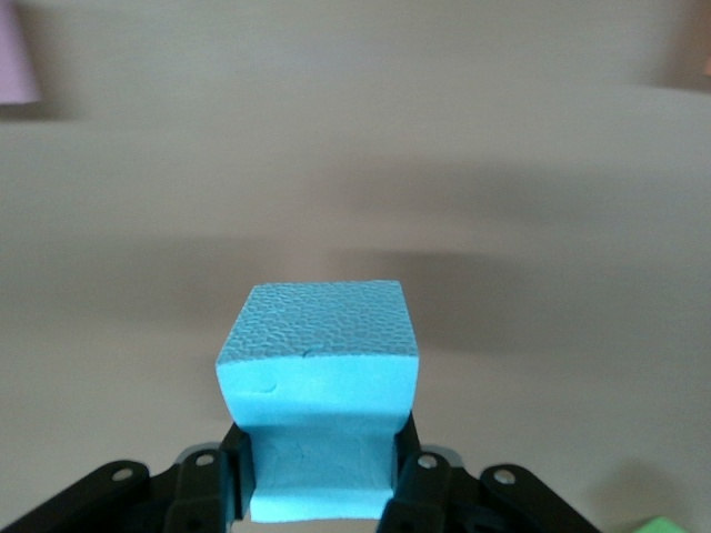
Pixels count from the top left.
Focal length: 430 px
1. So how far is the spot at pixel x=651, y=23 from the spot at pixel x=496, y=320 in mm? Answer in JSON.
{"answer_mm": 207}
2. The spot at pixel x=168, y=36 from the spot at pixel x=408, y=252, distance in mm? Answer in JSON.
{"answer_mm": 203}
3. What's the z-distance of the spot at pixel x=168, y=36 from the camera in mm? Answer in JSON.
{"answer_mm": 256}
4. How much farther from the camera is the spot at pixel x=552, y=462 than the spot at pixel x=408, y=252 in mm? Answer in JSON.
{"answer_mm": 65}
5. Tell me how far it is between the spot at pixel x=279, y=122 and the spot at pixel x=143, y=110. (Unit: mm) Answer in JSON.
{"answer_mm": 87}
